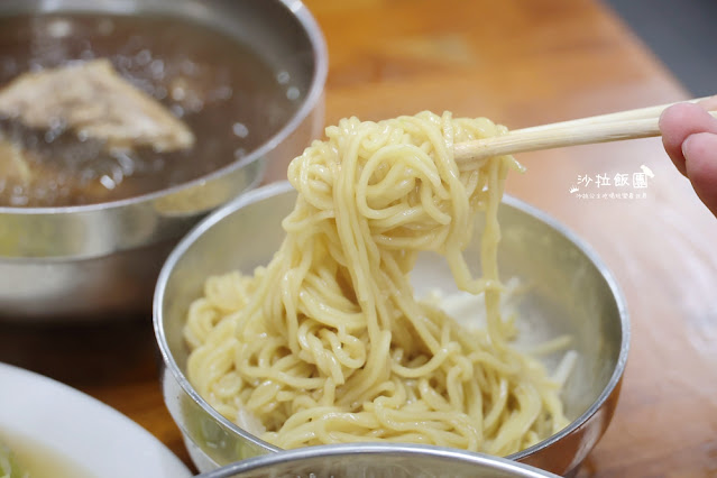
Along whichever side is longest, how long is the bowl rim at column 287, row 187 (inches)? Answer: Roughly 6.0 inches
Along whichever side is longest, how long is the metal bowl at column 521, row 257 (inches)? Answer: Roughly 6.1 inches
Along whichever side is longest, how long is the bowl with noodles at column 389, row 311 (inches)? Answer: Roughly 5.7 inches
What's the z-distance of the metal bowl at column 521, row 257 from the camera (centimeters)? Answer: Roughly 40.5 centimeters
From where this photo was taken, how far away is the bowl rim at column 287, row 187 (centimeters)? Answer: Roughly 39.8 centimeters
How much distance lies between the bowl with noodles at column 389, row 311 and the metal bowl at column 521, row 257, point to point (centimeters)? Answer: Roughly 6.2 centimeters
